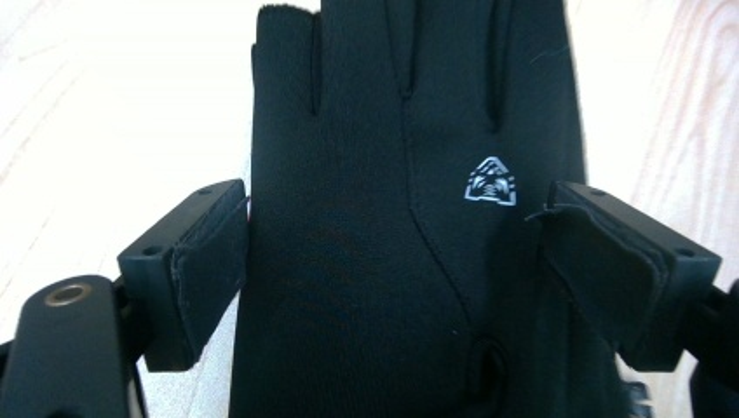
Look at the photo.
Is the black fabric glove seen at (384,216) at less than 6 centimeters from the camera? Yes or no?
no

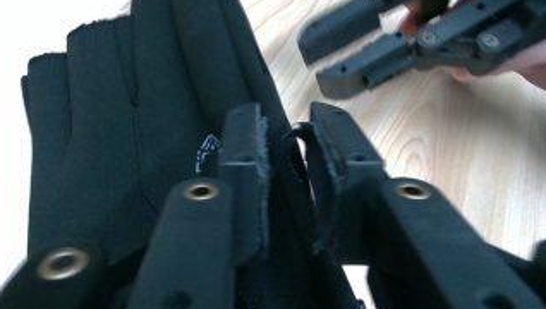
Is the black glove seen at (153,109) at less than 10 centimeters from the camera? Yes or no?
no

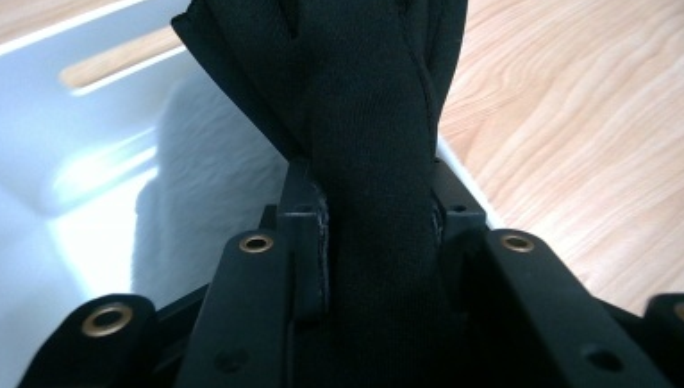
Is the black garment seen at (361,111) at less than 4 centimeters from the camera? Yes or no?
no

